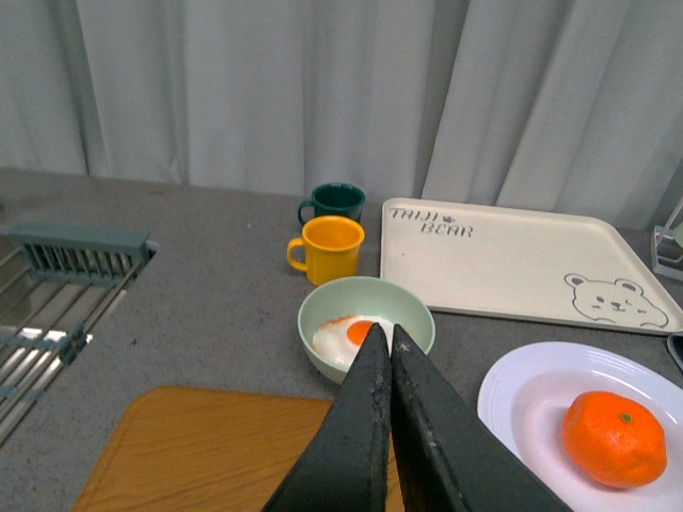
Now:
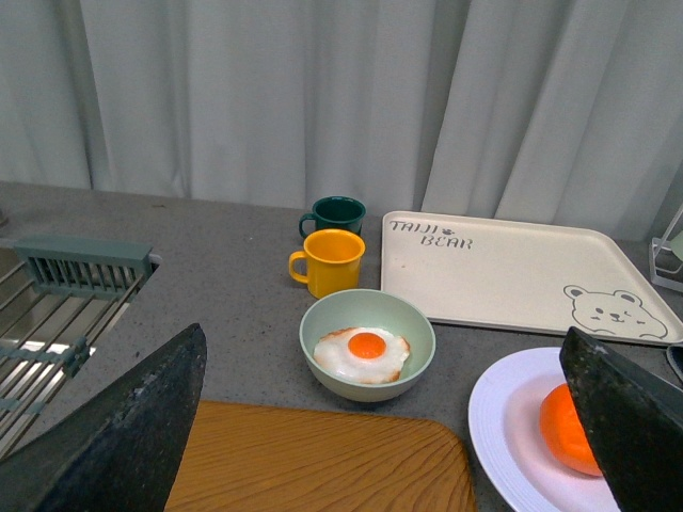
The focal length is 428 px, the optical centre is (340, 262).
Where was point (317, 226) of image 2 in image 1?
[316, 213]
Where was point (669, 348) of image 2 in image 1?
[670, 337]
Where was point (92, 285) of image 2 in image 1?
[89, 272]
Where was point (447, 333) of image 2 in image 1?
[447, 321]
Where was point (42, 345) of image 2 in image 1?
[39, 332]
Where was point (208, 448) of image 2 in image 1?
[206, 436]
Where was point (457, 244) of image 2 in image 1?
[457, 232]
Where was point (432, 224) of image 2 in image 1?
[433, 211]
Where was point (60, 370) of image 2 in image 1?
[57, 358]
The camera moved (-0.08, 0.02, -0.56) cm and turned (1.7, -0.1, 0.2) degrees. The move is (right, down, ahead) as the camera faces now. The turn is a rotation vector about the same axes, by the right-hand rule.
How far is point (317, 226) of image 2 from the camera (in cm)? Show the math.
In image 1: (316, 213)
Lens distortion: small
Without the rotation = (316, 213) rotated by (-1.7, 0.1, -0.2) degrees = (317, 226)
Parallax in x = 317 - 317 = 0 px, too small to triangulate
Depth by eye ≈ 60.2 cm
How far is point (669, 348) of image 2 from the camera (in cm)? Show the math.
In image 1: (670, 337)
Lens distortion: small
Without the rotation = (670, 337) rotated by (-1.7, 0.1, -0.2) degrees = (673, 349)
Parallax in x = 673 - 669 = 4 px, too small to triangulate
Depth by eye ≈ 50.3 cm
